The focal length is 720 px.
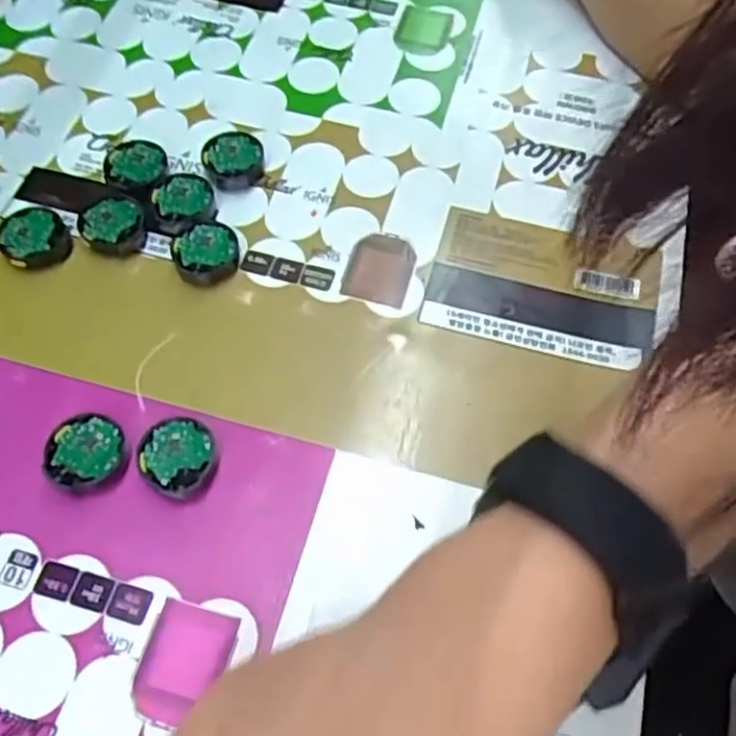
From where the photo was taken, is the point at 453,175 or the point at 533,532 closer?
the point at 533,532

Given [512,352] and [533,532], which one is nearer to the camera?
[533,532]

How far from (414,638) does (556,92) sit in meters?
0.32

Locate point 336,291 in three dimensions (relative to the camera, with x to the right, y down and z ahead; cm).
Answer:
(-1.4, -3.4, 32.6)

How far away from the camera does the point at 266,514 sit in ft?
0.91

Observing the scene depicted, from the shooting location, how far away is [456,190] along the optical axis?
356 mm

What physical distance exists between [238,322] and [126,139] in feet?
0.41

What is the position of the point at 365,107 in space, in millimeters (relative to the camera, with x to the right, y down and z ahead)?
(-1, -138, 383)

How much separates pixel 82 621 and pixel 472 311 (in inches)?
7.81

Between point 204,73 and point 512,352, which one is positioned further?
point 204,73

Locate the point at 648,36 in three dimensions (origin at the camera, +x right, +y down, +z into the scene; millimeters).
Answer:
(164, -195, 425)

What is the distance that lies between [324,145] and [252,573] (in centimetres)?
21.7

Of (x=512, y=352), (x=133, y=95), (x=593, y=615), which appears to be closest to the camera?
(x=593, y=615)

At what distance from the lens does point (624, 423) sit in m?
0.17

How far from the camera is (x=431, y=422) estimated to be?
11.75 inches

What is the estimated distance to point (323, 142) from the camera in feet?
1.22

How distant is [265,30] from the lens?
16.37 inches

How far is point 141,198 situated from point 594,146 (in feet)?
0.74

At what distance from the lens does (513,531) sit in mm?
179

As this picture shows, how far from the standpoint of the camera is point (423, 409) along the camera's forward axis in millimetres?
301

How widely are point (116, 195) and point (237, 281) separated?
0.07 metres

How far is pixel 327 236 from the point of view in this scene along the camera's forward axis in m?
0.34

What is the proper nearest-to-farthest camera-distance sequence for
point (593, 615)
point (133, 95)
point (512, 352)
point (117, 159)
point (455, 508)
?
1. point (593, 615)
2. point (455, 508)
3. point (512, 352)
4. point (117, 159)
5. point (133, 95)
